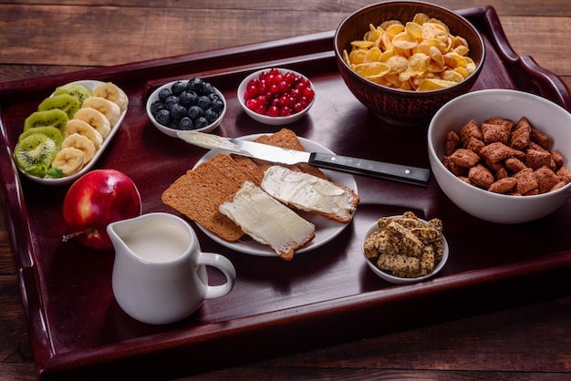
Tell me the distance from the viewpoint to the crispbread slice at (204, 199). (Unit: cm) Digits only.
87.6
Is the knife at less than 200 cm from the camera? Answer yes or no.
yes
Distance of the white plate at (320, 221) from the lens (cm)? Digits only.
86.8
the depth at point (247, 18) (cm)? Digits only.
119.6
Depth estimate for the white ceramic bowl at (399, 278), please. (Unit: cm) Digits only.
81.7
